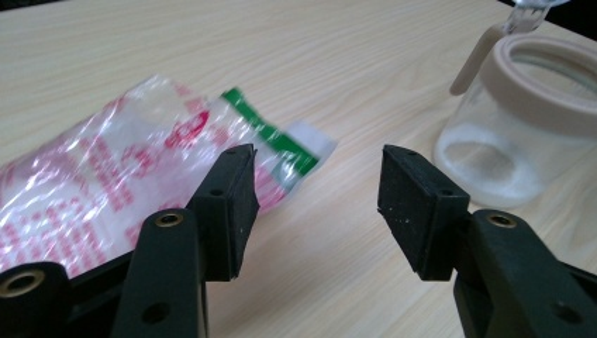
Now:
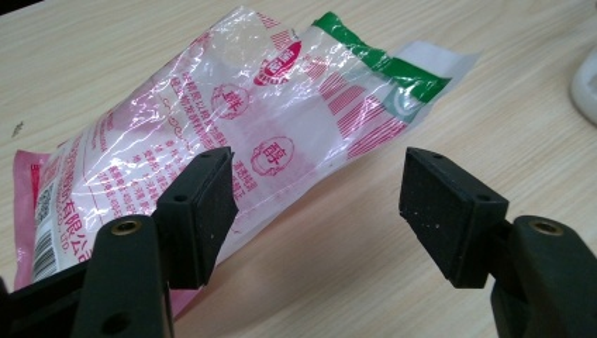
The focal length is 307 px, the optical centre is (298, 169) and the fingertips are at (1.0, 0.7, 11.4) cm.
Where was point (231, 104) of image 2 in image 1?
[142, 164]
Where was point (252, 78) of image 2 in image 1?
[164, 139]
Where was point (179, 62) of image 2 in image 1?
[91, 122]
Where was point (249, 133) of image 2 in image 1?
[157, 191]
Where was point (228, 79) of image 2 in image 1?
[141, 140]
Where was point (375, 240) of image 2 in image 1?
[272, 285]
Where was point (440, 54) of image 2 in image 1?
[316, 135]
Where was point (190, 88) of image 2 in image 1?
[101, 146]
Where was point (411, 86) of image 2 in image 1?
[294, 160]
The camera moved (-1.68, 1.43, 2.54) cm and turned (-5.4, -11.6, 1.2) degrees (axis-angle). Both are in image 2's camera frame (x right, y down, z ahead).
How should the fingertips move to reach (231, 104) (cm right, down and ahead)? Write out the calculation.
Same point in image 1: (142, 164)
Lens distortion: small
Corrected for the turn = (142, 164) rotated by (5.4, 11.6, -1.2) degrees = (213, 139)
Shift in y = 139 - 104 = 35 px
Pixels from centre = 139 - 169 = -30 px
Depth = (focal length · move down - pixels from centre · move ahead) / shift = (307 · 1.43 - (-30) · 2.54) / 35 = (439.01 - (-76.2)) / 35 = 515.21 / 35 = 14.7 cm
Right of the camera = (x - centre x) · depth / focal length = (231 - 298) · 14.7 / 307 = -3.2 cm
Down from the camera = (y - centre y) · depth / focal length = (104 - 169) · 14.7 / 307 = -3.1 cm
Offset = (right, down, depth) - fingertips = (-3.2, -3.1, 14.7) - (1.0, 0.7, 11.4) = (-4.2, -3.8, 3.3) cm
If I closed now, would that point be between the fingertips? no
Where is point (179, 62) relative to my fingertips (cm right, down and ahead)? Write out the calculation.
Same point in image 1: (91, 122)
Lens distortion: small
Corrected for the turn = (91, 122) rotated by (5.4, 11.6, -1.2) degrees = (168, 102)
Shift in y = 102 - 62 = 40 px
Pixels from centre = 102 - 169 = -67 px
Depth = (focal length · move down - pixels from centre · move ahead) / shift = (307 · 1.43 - (-67) · 2.54) / 40 = (439.01 - (-170.18)) / 40 = 609.19 / 40 = 15.2 cm
Right of the camera = (x - centre x) · depth / focal length = (179 - 298) · 15.2 / 307 = -5.9 cm
Down from the camera = (y - centre y) · depth / focal length = (62 - 169) · 15.2 / 307 = -5.3 cm
Offset = (right, down, depth) - fingertips = (-5.9, -5.3, 15.2) - (1.0, 0.7, 11.4) = (-6.9, -6.0, 3.8) cm
If I closed now, would that point be between the fingertips? no
